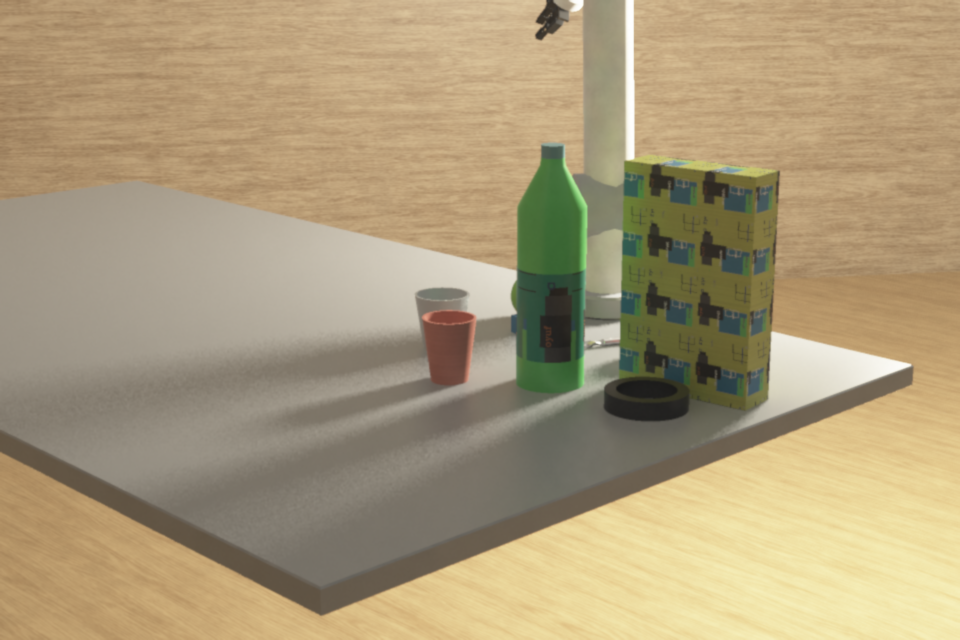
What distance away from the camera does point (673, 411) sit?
6.291 feet

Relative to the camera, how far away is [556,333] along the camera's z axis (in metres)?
1.998

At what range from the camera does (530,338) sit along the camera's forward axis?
2.009 m

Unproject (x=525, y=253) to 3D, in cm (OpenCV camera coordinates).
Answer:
(5.7, -8.3, 198.7)

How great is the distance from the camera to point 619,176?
2.331 metres

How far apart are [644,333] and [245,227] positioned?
1186 mm

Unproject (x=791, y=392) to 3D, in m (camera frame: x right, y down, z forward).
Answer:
(0.396, 0.092, 2.023)

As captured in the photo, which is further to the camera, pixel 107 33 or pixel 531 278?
pixel 107 33

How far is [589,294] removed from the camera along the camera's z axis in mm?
2365

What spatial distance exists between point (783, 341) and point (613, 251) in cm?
28.6

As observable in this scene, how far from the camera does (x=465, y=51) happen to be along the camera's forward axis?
5.333 meters

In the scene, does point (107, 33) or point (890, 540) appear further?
point (107, 33)

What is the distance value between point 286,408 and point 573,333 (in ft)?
1.219

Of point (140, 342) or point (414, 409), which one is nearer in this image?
point (414, 409)

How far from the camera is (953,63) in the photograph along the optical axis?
5.651 meters

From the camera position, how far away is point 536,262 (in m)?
1.978

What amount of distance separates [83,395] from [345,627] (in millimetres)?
1176
